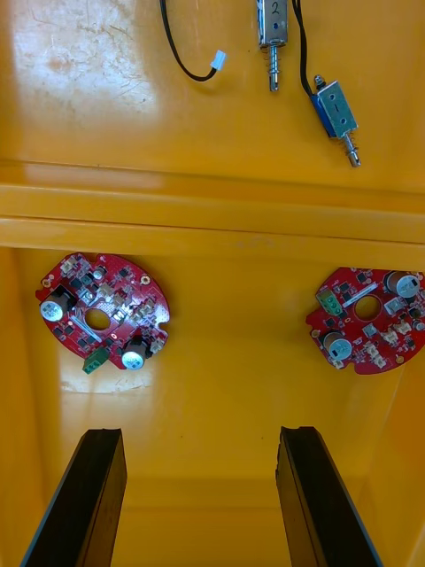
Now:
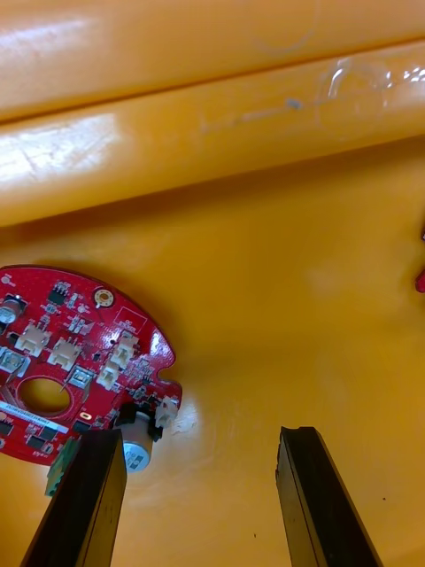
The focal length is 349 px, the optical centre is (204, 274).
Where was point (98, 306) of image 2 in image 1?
[141, 283]
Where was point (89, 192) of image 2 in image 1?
[167, 253]
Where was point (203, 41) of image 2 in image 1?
[217, 220]
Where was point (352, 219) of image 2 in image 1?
[281, 276]
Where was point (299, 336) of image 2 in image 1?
[237, 328]
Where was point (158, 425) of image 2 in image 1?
[151, 350]
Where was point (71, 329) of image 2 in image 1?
[124, 290]
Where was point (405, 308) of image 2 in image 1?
[298, 330]
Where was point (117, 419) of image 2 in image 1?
[130, 342]
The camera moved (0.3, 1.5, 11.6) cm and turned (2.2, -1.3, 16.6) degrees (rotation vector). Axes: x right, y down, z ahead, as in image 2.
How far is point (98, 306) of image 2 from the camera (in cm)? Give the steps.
Same point in image 1: (141, 283)
Lens distortion: small
Without the rotation = (141, 283) rotated by (-2.2, 1.3, -16.6) degrees = (156, 313)
Parallax in x = 156 - 98 = 58 px
Pixels from centre = 156 - 204 = -48 px
Depth = (focal length · move right - pixels from centre · move ahead) / parallax = (349 · 0.3 - (-48) · 11.6) / 58 = (104.7 - (-556.8)) / 58 = 661.5 / 58 = 11.4 cm
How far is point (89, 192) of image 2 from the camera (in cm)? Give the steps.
Same point in image 1: (167, 253)
Lens distortion: small
Without the rotation = (167, 253) rotated by (-2.2, 1.3, -16.6) degrees = (172, 277)
Parallax in y = 277 - 192 = 85 px
Pixels from centre = 277 - 274 = 3 px
Depth = (focal length · move down - pixels from centre · move ahead) / parallax = (349 · 1.5 - 3 · 11.6) / 85 = (523.5 - 34.8) / 85 = 488.7 / 85 = 5.7 cm
